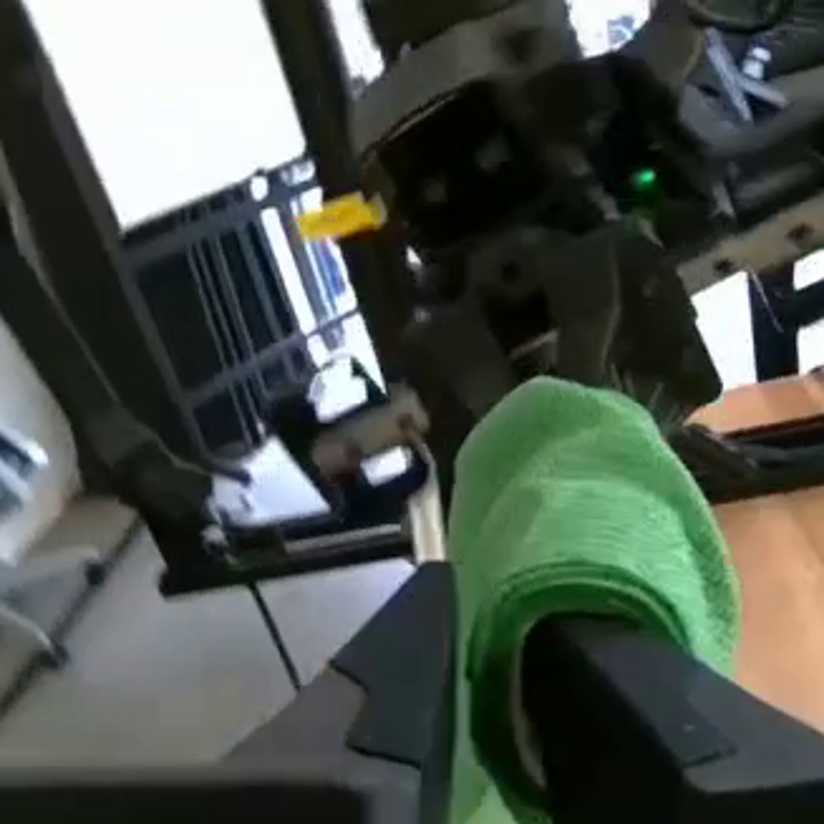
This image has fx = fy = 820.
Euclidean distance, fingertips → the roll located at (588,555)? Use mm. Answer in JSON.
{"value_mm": 25}
